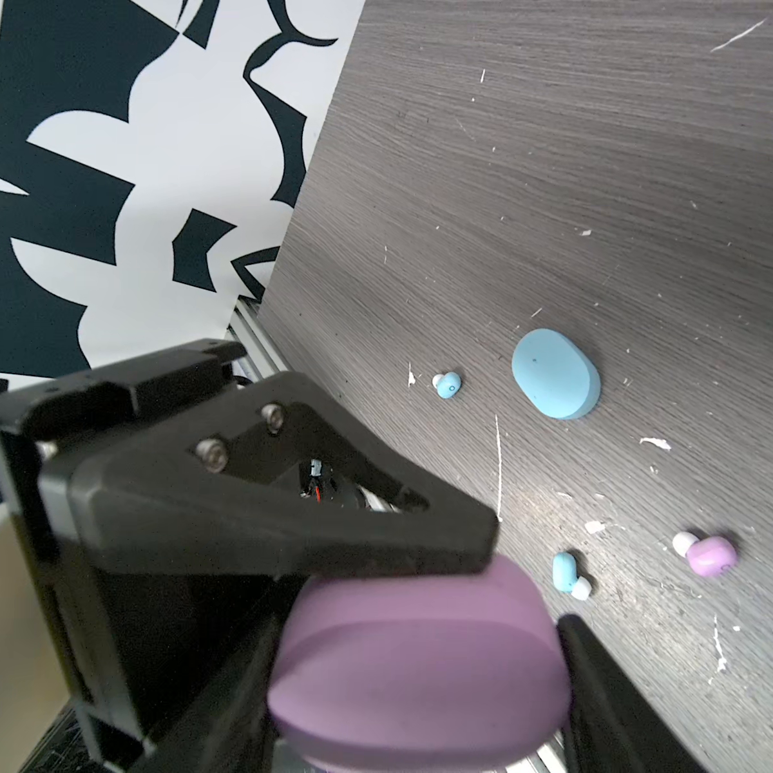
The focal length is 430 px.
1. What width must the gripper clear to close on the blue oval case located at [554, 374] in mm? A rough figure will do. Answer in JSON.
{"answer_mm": 43}
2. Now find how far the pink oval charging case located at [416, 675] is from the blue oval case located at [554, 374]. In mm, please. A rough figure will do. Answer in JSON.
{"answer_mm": 217}
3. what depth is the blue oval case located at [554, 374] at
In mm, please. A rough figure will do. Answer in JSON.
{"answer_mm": 271}
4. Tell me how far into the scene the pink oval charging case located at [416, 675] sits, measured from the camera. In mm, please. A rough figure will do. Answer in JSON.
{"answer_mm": 79}
